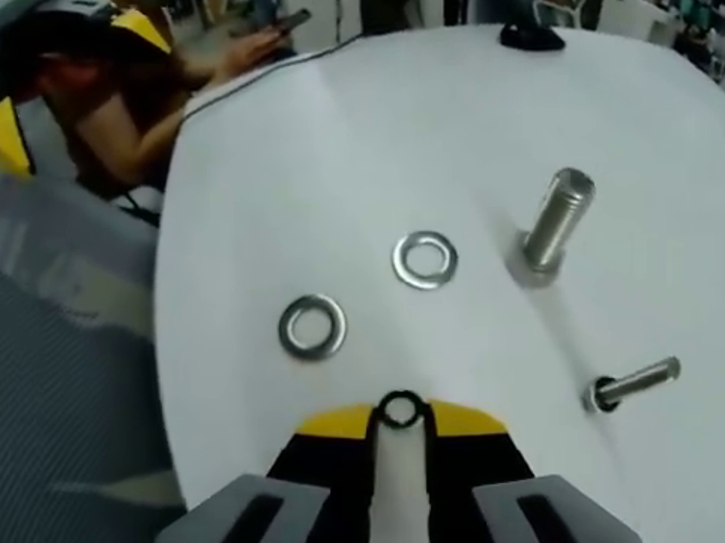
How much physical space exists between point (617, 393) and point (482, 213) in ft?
0.422

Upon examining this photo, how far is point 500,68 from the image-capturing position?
0.914ft

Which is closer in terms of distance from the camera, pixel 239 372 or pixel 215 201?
pixel 239 372

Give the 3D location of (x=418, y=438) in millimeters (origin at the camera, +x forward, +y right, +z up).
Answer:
(128, 24, -76)

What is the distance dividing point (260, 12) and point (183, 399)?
11.947 ft

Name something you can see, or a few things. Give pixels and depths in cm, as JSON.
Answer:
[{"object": "worktop", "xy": [350, 123], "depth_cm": 24.6}, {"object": "small bolt", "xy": [634, 381], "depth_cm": 8.7}, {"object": "small washer", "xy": [401, 410], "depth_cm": 13.6}]

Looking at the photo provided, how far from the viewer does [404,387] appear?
14.1 centimetres

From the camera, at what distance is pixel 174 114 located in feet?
1.409

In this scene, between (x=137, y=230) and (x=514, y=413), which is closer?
(x=514, y=413)

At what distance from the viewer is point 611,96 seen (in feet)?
0.798

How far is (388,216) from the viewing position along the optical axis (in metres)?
0.191

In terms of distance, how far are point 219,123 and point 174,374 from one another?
10.00 inches

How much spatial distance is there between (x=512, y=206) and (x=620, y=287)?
87mm

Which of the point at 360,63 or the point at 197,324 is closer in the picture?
the point at 197,324

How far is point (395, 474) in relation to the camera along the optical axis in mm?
121

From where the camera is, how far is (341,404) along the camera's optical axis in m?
0.141

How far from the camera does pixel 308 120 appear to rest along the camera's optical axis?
0.259m

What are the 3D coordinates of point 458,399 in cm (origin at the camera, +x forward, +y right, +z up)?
(13.4, 4.3, -5.9)
